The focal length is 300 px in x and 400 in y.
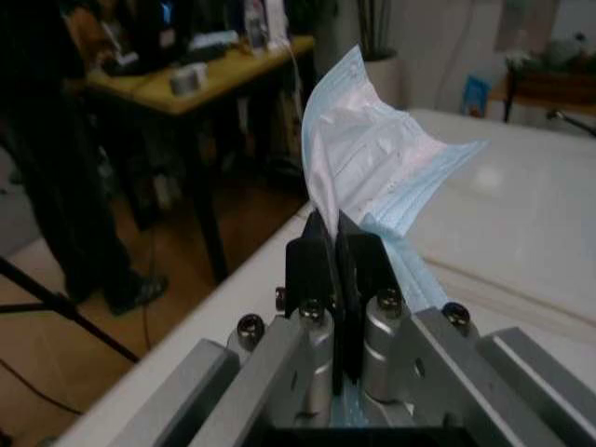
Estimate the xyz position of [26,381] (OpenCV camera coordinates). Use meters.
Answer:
(-1.081, 0.488, 1.223)

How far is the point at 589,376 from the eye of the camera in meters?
0.242

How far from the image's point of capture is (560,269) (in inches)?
12.44

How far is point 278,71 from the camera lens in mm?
1293

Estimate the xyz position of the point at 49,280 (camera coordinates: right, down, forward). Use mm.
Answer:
(-1339, 245, 1659)

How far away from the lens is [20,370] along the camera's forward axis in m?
1.269

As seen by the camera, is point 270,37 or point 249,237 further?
point 249,237

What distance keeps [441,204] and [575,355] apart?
0.196 meters

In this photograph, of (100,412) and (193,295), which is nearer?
(100,412)

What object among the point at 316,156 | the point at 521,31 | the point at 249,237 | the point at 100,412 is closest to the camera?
the point at 316,156

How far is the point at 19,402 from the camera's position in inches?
45.83

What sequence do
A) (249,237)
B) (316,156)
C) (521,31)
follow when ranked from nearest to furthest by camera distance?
(316,156)
(521,31)
(249,237)

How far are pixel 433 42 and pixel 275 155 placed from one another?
1.152 metres

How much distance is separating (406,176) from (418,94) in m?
2.200

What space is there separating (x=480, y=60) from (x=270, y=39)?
130.2 cm

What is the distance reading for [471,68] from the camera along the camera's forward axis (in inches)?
71.61

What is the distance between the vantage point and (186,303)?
1.405 meters

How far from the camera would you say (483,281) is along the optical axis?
1.049 ft

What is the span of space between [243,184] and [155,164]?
57.1 centimetres

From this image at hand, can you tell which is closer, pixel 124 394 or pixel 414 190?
pixel 414 190

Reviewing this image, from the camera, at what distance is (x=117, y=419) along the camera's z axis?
269 mm

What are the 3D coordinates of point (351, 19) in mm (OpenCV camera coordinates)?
(439, -1131, 2243)

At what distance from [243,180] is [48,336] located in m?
1.250
